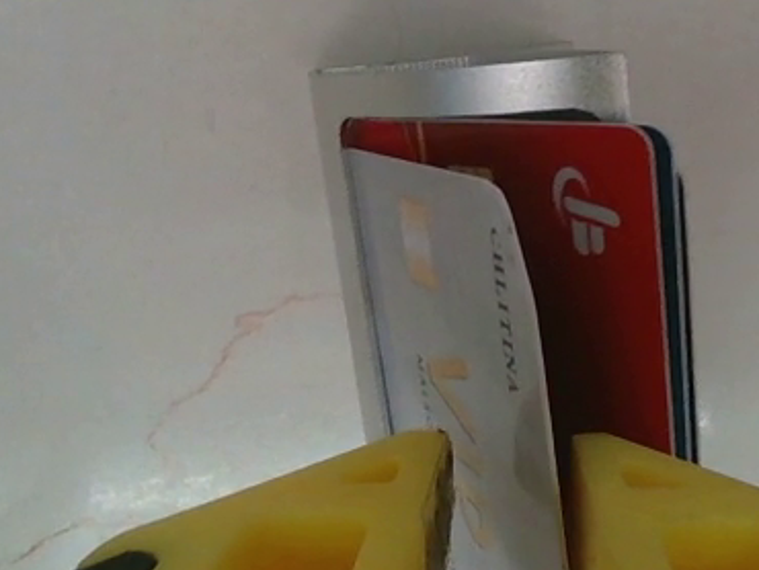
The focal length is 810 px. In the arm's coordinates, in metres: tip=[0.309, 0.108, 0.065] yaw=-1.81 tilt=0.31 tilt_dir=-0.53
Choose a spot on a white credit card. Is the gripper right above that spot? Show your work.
White credit card: at (464, 327)
Where the gripper would land: (512, 470)
Gap right in the picture ≈ -0.006 m
Gap up in the picture ≈ 0.015 m
Picture right, in the arm's axes = (cos(yaw), sin(yaw)) = (cos(-1.81), sin(-1.81)) = (-0.237, -0.972)
Picture up, in the arm's axes = (-sin(yaw), cos(yaw)) = (0.972, -0.237)
Move = gap right × picture right + gap up × picture up = -0.006 × (-0.237, -0.972) + 0.015 × (0.972, -0.237) = (0.016, 0.002) m
Goal = tip + move = (0.309, 0.108) + (0.016, 0.002) = (0.325, 0.110) m
Distance to move = √(0.016² + 0.002²) = 0.016 m
Lined up (within 0.02 m)? 0.016 < 0.02, so yes
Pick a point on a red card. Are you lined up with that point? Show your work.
Red card: at (618, 286)
Where the gripper would land: (512, 470)
Gap right in the picture ≈ 0.011 m
Gap up in the picture ≈ 0.022 m
Picture right, in the arm's axes = (cos(yaw), sin(yaw)) = (cos(-1.81), sin(-1.81)) = (-0.237, -0.972)
Picture up, in the arm's axes = (-sin(yaw), cos(yaw)) = (0.972, -0.237)
Move = gap right × picture right + gap up × picture up = 0.011 × (-0.237, -0.972) + 0.022 × (0.972, -0.237) = (0.019, -0.016) m
Goal = tip + move = (0.309, 0.108) + (0.019, -0.016) = (0.328, 0.092) m
Distance to move = √(0.019² + (-0.016)²) = 0.025 m
Lined up (within 0.02 m)? 0.025 ≥ 0.02, so no
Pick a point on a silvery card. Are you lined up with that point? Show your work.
Silvery card: at (464, 80)
Where the gripper would land: (512, 470)
Gap right in the picture ≈ -0.005 m
Gap up in the picture ≈ 0.044 m
Picture right, in the arm's axes = (cos(yaw), sin(yaw)) = (cos(-1.81), sin(-1.81)) = (-0.237, -0.972)
Picture up, in the arm's axes = (-sin(yaw), cos(yaw)) = (0.972, -0.237)
Move = gap right × picture right + gap up × picture up = -0.005 × (-0.237, -0.972) + 0.044 × (0.972, -0.237) = (0.044, -0.006) m
Goal = tip + move = (0.309, 0.108) + (0.044, -0.006) = (0.353, 0.102) m
Distance to move = √(0.044² + (-0.006)²) = 0.044 m
Lined up (within 0.02 m)? 0.044 ≥ 0.02, so no
